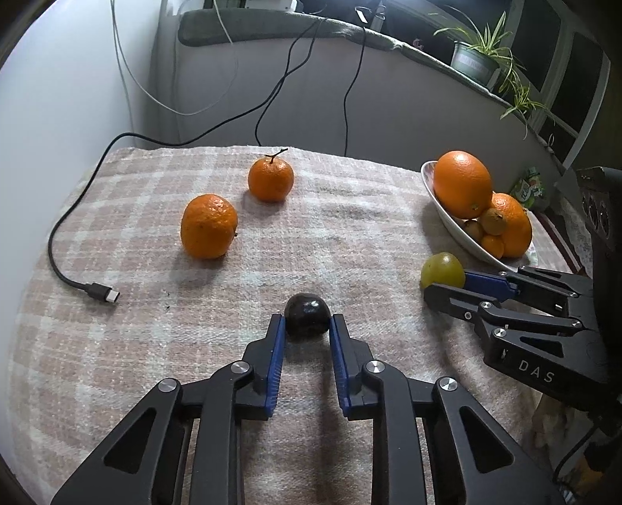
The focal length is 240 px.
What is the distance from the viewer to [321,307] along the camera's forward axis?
119mm

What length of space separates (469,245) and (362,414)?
0.18 metres

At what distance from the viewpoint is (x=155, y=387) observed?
60mm

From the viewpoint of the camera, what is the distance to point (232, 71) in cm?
35.4

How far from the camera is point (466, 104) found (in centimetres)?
45.2

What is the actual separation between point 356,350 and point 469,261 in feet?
0.58

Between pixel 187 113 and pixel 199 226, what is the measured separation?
1.439 ft

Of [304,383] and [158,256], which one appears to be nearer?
[304,383]

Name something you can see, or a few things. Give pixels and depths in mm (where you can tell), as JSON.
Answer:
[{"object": "green fruit", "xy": [443, 270], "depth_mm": 150}, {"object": "potted plant", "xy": [476, 63]}, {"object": "black USB cable", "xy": [105, 295]}, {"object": "small dark round fruit", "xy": [306, 318], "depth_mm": 115}]

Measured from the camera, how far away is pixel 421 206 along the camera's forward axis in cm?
24.1

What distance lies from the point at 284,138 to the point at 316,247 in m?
0.42

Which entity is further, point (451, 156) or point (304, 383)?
point (451, 156)

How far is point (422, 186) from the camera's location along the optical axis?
0.905ft

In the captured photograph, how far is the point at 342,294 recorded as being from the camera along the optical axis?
0.490ft

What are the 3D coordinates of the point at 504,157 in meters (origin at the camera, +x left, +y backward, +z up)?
(-0.668, -0.589, 0.336)

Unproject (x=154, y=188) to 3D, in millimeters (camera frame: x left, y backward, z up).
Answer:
(137, -176, 58)

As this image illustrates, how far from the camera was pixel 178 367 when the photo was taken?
95mm

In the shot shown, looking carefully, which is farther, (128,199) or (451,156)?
(451,156)
